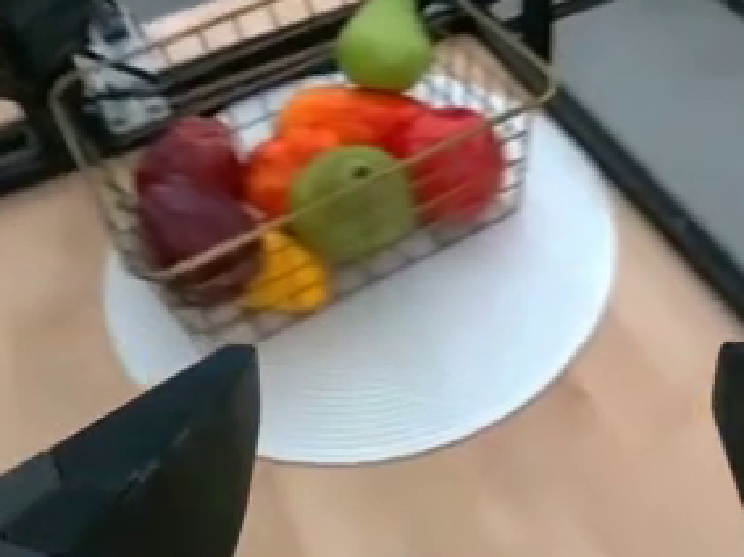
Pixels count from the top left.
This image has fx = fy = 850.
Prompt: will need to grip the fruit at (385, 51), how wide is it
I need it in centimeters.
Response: 6.2 cm

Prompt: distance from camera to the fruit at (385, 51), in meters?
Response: 0.609 m

